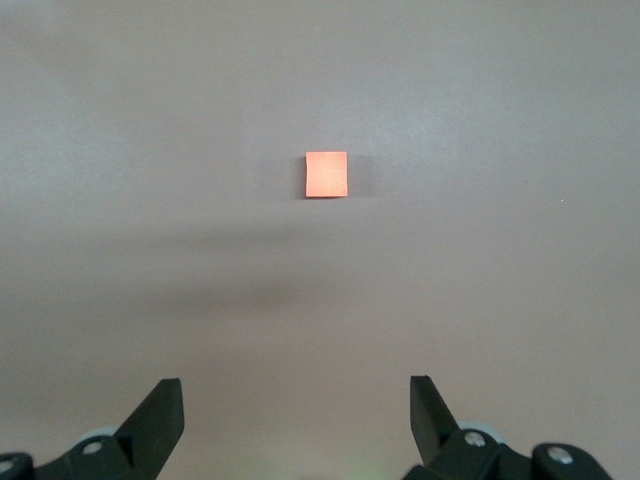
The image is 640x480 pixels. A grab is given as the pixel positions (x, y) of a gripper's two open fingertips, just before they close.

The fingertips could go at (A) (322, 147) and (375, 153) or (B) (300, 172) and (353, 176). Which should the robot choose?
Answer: B

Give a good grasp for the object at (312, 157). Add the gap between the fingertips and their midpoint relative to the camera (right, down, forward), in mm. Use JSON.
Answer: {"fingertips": [[301, 174], [352, 173]], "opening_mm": 78, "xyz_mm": [7, -103, 594]}

